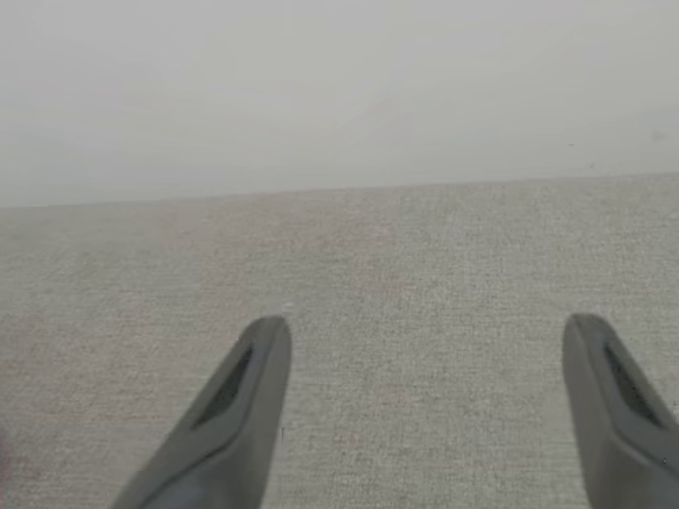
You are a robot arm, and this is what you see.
Query: Is the surface at (675, 229) nearer the camera than the surface at (368, 79) is? Yes or no?
Result: yes
Query: Can you tell how far the surface at (592, 76) is from the camera in inches? No need to be exact. Just the number.
Result: 21
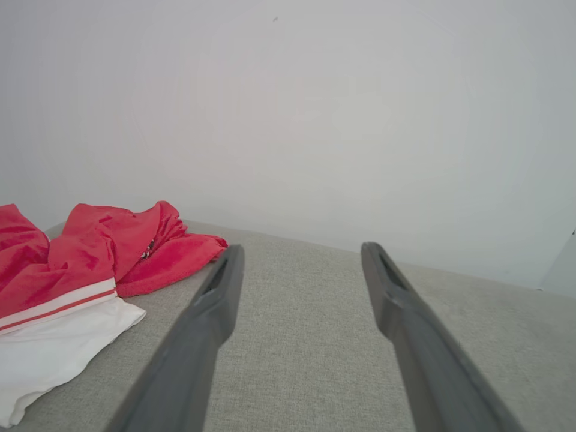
Query: Is the surface at (233, 20) nearer the camera than the surface at (530, 324) is? Yes or no?
Result: no
Query: Can you tell how far the surface at (0, 379) is from the camera in inches? No need to be exact. Just the number.
Result: 9
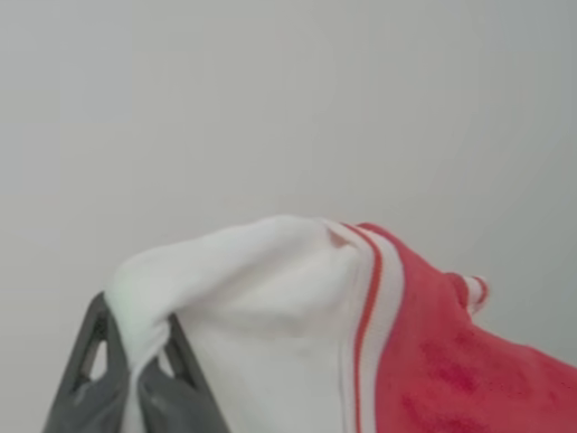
Query: Can you tell how far the surface at (113, 15) is from the camera in inches? No need to be exact. Just the number.
Result: 14
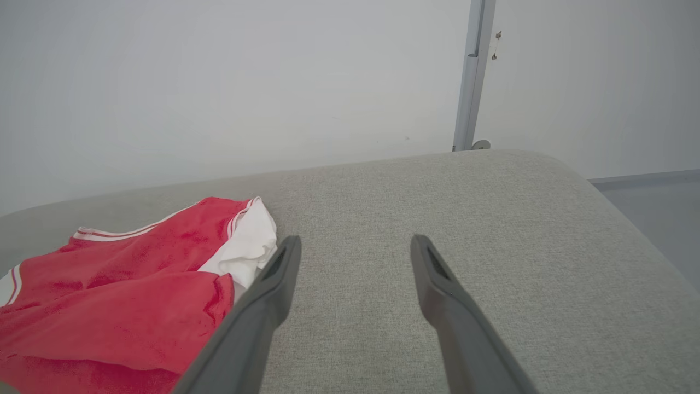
Query: Can you tell how far the surface at (595, 295) is from the camera in inches? No need to be exact. Just the number.
Result: 9
